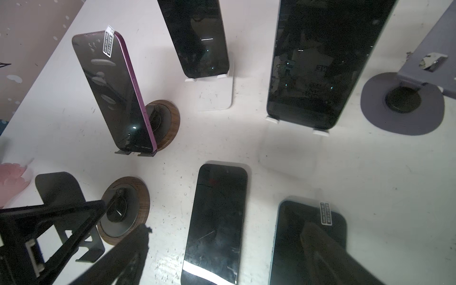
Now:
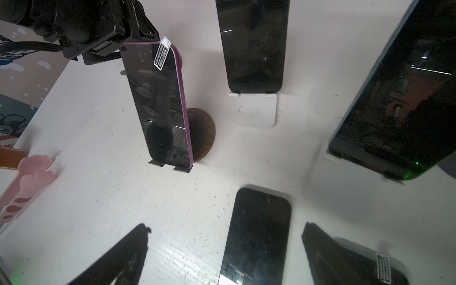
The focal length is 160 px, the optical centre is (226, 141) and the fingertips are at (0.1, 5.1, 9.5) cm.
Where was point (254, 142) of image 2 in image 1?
[215, 123]
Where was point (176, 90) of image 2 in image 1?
[127, 74]
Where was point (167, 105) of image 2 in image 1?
[123, 91]
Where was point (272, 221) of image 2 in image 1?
[231, 189]
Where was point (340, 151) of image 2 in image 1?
[276, 111]
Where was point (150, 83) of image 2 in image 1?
[103, 72]
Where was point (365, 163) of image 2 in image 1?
[298, 120]
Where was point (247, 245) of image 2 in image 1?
[209, 214]
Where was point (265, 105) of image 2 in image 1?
[222, 89]
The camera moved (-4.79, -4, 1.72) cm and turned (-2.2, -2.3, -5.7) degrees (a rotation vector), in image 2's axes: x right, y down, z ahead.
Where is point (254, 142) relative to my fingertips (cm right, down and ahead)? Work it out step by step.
Same point in image 1: (215, 123)
Lens distortion: small
With the camera's turn undone = (215, 123) rotated by (2.2, 2.3, 5.7) degrees = (224, 116)
Disparity in x = 224 - 254 = -30 px
Pixels from centre = 224 - 226 = -2 px
Depth = (focal length * move right - pixels from centre * move ahead) / disparity = (160 * (-4.79) - (-2) * 1.72) / (-30) = (-766.4 - (-3.44)) / (-30) = -762.96 / (-30) = 25.4 cm
Right of the camera = (x - centre x) * depth / focal length = (254 - 226) * 25.4 / 160 = 4.4 cm
Down from the camera = (y - centre y) * depth / focal length = (142 - 141) * 25.4 / 160 = 0.2 cm
Offset = (right, down, depth) - fingertips = (4.4, 0.2, 25.4) - (0.1, 5.1, 9.5) = (4.3, -4.9, 15.9) cm
Would closing now pinch that exact spot? no
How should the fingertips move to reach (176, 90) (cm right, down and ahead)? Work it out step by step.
Same point in image 1: (127, 74)
Lens distortion: small
With the camera's turn undone = (127, 74) rotated by (2.2, 2.3, 5.7) degrees = (141, 59)
Disparity in x = 141 - 176 = -35 px
Pixels from centre = 141 - 226 = -85 px
Depth = (focal length * move right - pixels from centre * move ahead) / disparity = (160 * (-4.79) - (-85) * 1.72) / (-35) = (-766.4 - (-146.2)) / (-35) = -620.2 / (-35) = 17.7 cm
Right of the camera ~ -5.5 cm
Down from the camera ~ -5.2 cm
Offset = (right, down, depth) - fingertips = (-5.5, -5.2, 17.7) - (0.1, 5.1, 9.5) = (-5.6, -10.3, 8.2) cm
Would closing now pinch that exact spot? no
